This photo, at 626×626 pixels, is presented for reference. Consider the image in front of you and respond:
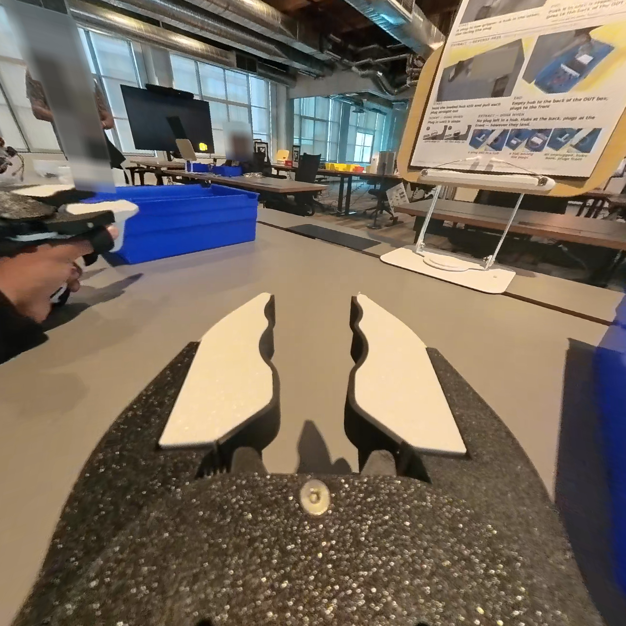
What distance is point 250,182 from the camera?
2.670 metres

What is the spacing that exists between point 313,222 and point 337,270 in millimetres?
400

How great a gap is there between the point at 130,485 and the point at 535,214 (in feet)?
7.770

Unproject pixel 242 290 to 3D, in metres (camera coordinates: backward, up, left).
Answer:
(-0.394, 0.033, 0.106)

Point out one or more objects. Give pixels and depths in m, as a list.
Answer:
- tan board (411, 142): 0.541 m
- bench (305, 281): 0.436 m
- white stand (447, 267): 0.500 m
- instruction sheet (528, 98): 0.420 m

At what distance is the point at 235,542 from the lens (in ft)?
0.141

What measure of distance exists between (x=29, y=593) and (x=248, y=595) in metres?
0.170

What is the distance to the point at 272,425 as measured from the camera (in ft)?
0.247

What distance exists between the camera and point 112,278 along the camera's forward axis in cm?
41.2

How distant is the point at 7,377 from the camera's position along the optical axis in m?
0.230

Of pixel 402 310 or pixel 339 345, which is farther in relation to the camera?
pixel 402 310

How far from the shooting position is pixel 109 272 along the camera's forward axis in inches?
16.91

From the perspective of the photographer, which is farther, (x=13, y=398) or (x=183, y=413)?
(x=13, y=398)

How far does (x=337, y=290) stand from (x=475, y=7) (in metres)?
0.551

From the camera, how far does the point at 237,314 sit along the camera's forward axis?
105 millimetres

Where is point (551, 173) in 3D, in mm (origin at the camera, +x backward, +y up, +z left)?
(-418, 222, -379)

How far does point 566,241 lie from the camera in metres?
1.257

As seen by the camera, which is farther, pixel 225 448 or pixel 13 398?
pixel 13 398
